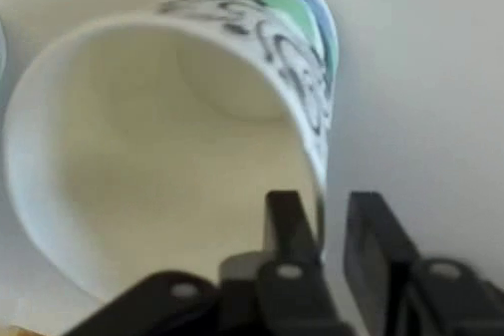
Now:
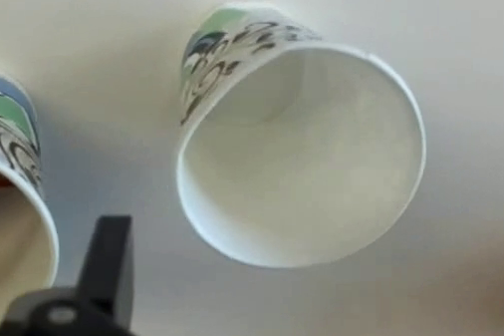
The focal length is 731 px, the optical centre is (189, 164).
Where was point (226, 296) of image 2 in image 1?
hidden
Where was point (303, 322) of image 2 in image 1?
out of view
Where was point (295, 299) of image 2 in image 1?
out of view
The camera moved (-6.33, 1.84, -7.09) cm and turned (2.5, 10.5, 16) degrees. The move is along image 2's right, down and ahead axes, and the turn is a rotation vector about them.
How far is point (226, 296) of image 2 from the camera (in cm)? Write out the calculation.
In image 1: hidden, so can't triangulate
Depth by eye ≈ 41.9 cm
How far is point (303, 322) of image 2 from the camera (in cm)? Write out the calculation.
In image 1: out of view, so can't triangulate
Depth by eye ≈ 43.6 cm
